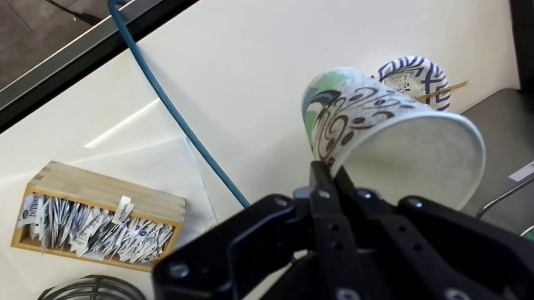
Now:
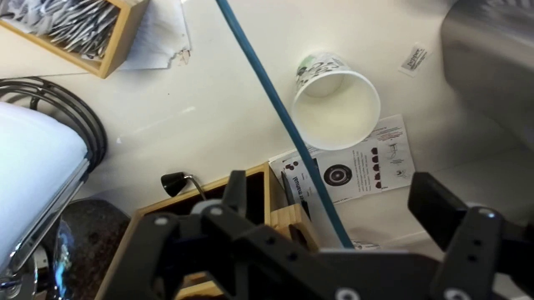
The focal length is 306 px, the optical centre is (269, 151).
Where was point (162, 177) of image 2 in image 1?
out of view
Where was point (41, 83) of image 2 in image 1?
[94, 279]
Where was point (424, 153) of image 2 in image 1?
hidden
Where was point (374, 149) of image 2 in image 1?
hidden
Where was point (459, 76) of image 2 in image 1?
hidden
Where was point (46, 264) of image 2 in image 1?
out of view
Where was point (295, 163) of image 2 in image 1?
hidden
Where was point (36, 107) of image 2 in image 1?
out of view
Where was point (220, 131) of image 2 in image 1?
hidden
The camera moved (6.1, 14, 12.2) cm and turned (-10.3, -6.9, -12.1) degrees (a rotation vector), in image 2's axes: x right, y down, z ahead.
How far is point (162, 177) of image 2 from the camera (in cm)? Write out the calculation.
Same point in image 1: out of view, so can't triangulate
Estimated depth ≈ 47.5 cm
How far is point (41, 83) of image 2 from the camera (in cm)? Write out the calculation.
Same point in image 1: (94, 279)
Lens distortion: small
Corrected for the turn = (94, 279) rotated by (10.3, 6.9, 12.1) degrees = (132, 182)
Parallax in y = 182 − 83 = 99 px
Pixels from centre = 182 − 151 = 31 px
Depth = (focal length × move down − pixels from centre × move ahead) ÷ parallax = (306 × 14 − 31 × 12.2) ÷ 99 = (4284 − 378.2) ÷ 99 = 3905.8 ÷ 99 = 39.5 cm
